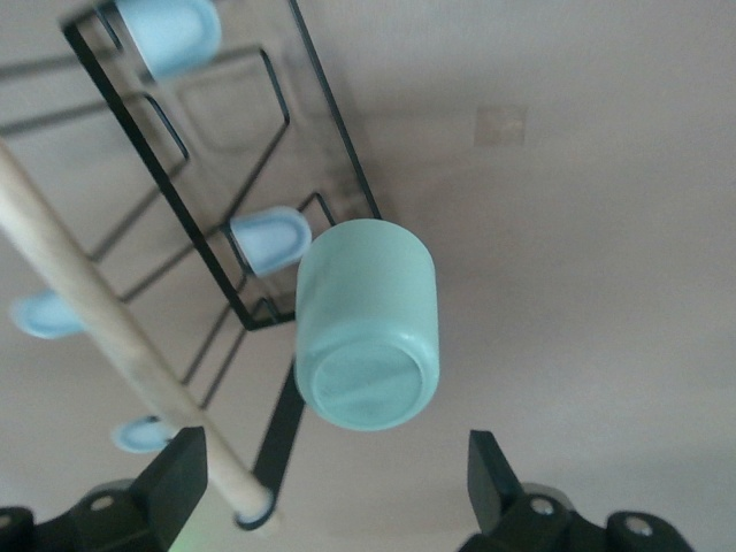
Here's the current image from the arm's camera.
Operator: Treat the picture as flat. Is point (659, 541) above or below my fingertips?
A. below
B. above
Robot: A.
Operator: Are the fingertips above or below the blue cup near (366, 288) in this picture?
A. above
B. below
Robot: B.
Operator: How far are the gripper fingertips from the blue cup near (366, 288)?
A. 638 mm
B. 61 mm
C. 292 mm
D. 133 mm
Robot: B.
